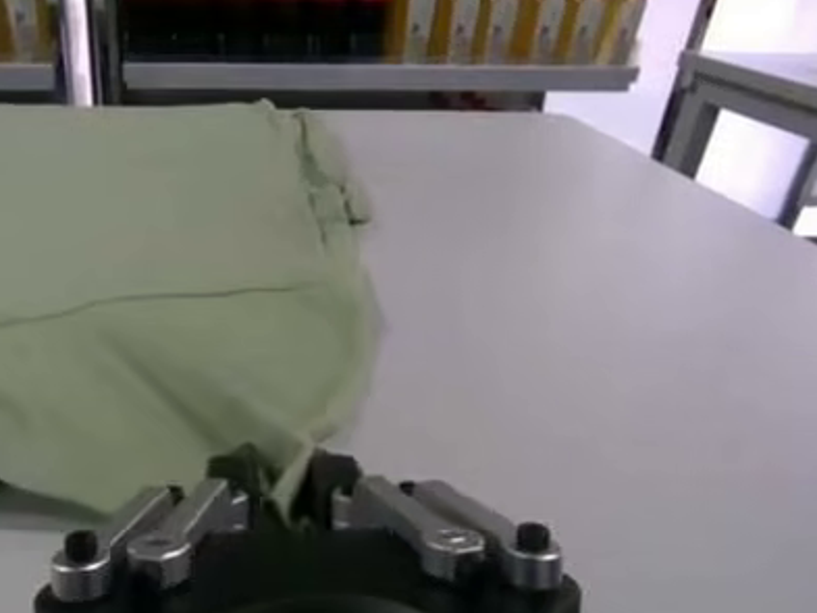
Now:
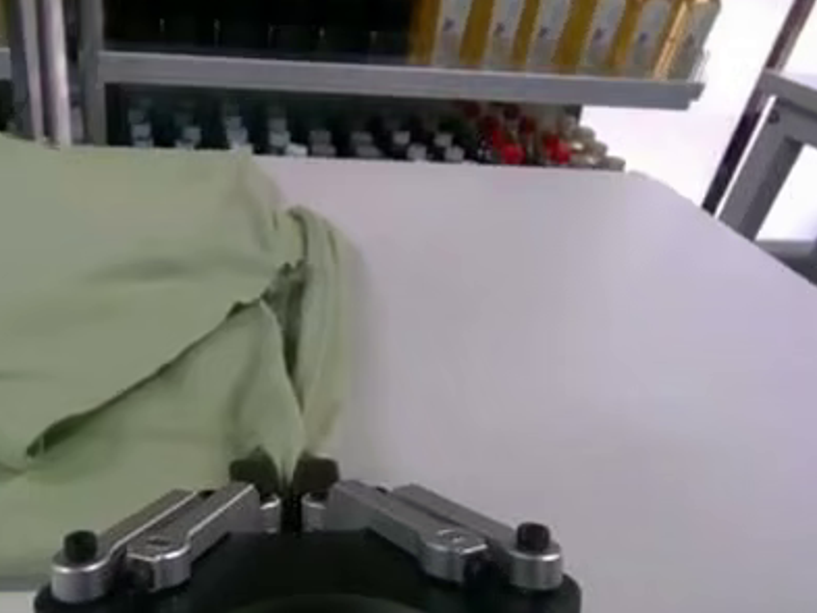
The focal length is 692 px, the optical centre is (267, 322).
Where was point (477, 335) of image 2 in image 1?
[421, 196]
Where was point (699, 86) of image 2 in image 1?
[635, 69]
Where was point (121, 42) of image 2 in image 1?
[142, 55]
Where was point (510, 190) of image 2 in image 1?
[452, 124]
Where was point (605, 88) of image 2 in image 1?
[554, 75]
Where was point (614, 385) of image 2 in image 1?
[510, 217]
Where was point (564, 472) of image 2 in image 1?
[470, 252]
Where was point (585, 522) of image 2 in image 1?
[480, 270]
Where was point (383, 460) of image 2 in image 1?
[357, 247]
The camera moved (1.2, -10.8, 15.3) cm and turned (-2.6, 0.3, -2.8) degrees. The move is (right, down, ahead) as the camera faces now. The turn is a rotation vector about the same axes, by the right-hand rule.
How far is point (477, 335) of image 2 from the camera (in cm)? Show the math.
In image 1: (421, 196)
Lens distortion: small
With the camera's turn undone = (421, 196) rotated by (2.6, -0.3, 2.8) degrees = (425, 171)
Shift in y = 171 - 335 = -164 px
Pixels from centre = 171 - 322 = -151 px
Depth = (focal length * move down - pixels from centre * move ahead) / shift = (692 * (-10.8) - (-151) * 15.3) / (-164) = (-7473.6 - (-2310.3)) / (-164) = -5163.3 / (-164) = 31.5 cm
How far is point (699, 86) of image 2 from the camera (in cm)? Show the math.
In image 1: (635, 69)
Lens distortion: small
With the camera's turn undone = (635, 69) rotated by (2.6, -0.3, 2.8) degrees = (650, 52)
Shift in x = 650 - 699 = -49 px
Pixels from centre = 650 - 267 = 383 px
Depth = (focal length * move right - pixels from centre * move ahead) / shift = (692 * 1.2 - 383 * 15.3) / (-49) = (830.4 - 5859.9) / (-49) = -5029.5 / (-49) = 102.6 cm
